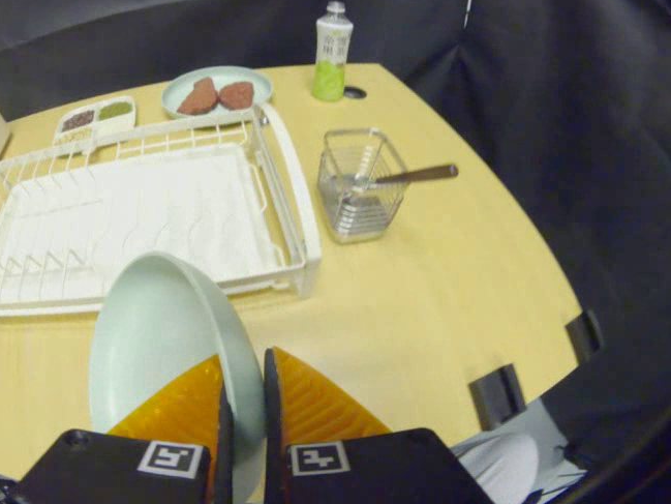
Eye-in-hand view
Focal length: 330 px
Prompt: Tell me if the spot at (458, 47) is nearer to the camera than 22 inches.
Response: nope

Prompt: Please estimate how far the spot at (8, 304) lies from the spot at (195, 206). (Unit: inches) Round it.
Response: 10 inches

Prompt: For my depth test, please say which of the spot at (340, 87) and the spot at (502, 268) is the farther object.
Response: the spot at (340, 87)

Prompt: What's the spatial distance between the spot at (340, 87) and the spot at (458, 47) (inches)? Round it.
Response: 25 inches

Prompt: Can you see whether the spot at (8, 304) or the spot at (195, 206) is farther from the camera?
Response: the spot at (195, 206)

